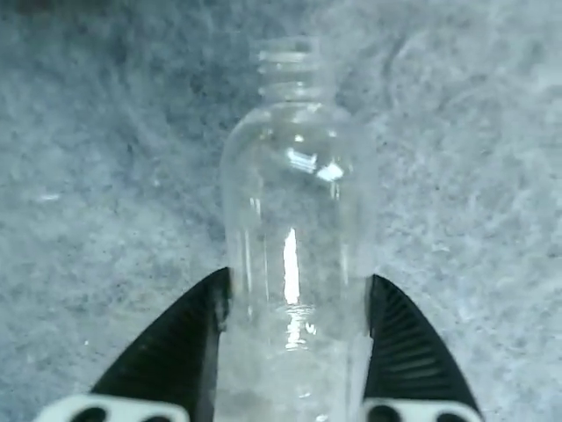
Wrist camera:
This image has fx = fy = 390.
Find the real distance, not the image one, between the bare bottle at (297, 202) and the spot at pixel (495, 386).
It's about 11.2 centimeters.
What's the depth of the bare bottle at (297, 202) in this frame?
It's roughly 11.7 centimeters from the lens.
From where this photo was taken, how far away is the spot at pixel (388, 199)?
Looks like 12.5 centimeters.
